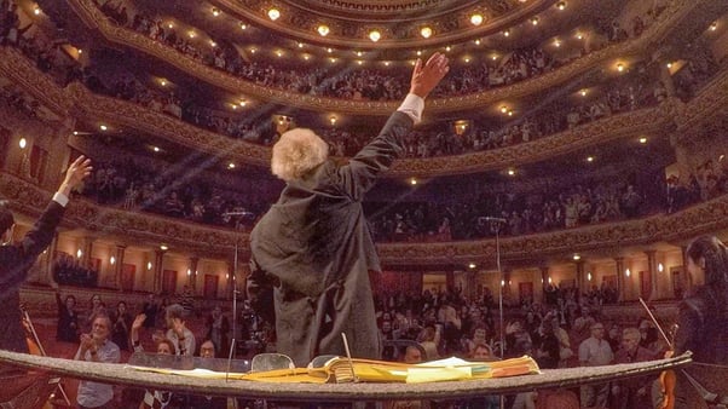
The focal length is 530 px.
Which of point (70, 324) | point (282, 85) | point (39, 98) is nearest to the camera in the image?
point (70, 324)

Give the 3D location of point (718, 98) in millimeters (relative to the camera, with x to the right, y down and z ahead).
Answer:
(10601, -3161, 15695)

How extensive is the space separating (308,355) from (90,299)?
17.7m

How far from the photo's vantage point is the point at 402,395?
105cm

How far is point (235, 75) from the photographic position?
2453 centimetres

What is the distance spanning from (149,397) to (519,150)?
21.4 metres

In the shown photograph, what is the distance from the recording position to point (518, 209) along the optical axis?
24.3 metres

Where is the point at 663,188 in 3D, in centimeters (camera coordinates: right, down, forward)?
(1096, -60, 1925)

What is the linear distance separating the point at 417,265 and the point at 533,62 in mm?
11316

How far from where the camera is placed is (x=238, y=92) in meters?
24.5

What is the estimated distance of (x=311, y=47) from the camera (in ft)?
93.1

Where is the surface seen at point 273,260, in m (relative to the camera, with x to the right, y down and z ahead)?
(-0.41, 0.25, 2.37)

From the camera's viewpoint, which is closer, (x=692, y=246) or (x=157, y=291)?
(x=692, y=246)

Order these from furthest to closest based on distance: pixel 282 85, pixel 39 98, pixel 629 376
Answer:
pixel 282 85 > pixel 39 98 > pixel 629 376

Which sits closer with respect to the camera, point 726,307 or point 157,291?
point 726,307

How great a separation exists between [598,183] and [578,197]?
5.71 feet

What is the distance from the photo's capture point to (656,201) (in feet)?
63.9

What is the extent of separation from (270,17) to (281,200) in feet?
87.1

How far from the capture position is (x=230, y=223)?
23.3 metres

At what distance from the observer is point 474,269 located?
1020 inches

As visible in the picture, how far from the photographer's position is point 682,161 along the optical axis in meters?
19.0

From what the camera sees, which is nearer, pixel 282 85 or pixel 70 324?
pixel 70 324

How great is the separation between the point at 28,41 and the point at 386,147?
57.7ft
